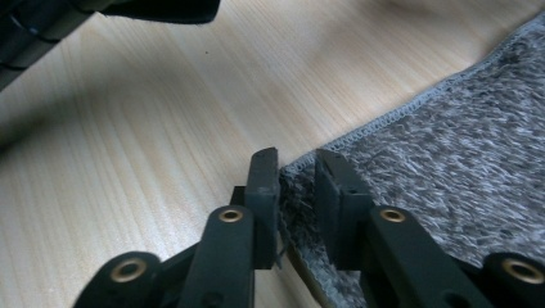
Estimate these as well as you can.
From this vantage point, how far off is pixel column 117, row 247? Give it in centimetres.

The camera is 10.6 centimetres from pixel column 117, row 247.

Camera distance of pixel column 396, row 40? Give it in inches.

I'd say 6.0 inches.

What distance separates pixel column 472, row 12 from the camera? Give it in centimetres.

Close to 16.3 centimetres.

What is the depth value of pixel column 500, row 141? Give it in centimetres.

It's 12.7 centimetres away.

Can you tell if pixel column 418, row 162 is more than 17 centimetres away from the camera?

no

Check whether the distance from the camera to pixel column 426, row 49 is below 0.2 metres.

yes

